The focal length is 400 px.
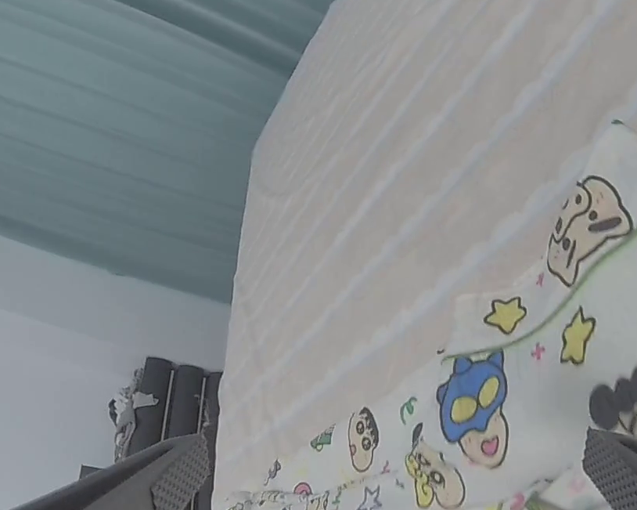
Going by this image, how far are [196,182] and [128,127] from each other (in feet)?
1.355

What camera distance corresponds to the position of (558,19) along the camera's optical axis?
0.224m

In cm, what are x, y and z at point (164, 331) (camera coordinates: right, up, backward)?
(-90.6, -44.6, -232.3)

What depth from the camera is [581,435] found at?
12.7 cm

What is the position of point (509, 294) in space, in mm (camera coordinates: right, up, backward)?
(101, -22, -199)

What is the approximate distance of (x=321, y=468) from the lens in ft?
1.119

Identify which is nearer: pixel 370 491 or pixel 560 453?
pixel 560 453

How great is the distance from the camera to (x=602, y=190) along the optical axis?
0.463 ft

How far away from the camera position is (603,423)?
118 mm

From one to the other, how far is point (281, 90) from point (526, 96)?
59.55 inches

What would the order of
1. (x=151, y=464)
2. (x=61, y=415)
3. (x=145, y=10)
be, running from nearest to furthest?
(x=151, y=464), (x=145, y=10), (x=61, y=415)

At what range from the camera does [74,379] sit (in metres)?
2.057

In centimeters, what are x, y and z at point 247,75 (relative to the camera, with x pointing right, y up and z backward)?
(-30.2, 71.9, -156.2)

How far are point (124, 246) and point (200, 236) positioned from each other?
462 millimetres

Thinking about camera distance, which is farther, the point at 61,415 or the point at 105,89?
the point at 61,415

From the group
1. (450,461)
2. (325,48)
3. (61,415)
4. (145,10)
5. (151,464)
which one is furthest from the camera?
(61,415)

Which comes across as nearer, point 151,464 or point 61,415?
point 151,464

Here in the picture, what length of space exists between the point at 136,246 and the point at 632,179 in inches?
95.64

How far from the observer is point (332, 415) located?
35.7 cm

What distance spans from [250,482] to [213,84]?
1.514 meters

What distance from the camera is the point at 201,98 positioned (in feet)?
5.364

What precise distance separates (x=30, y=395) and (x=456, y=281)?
242.8 centimetres

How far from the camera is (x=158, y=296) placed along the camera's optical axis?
243.7 cm
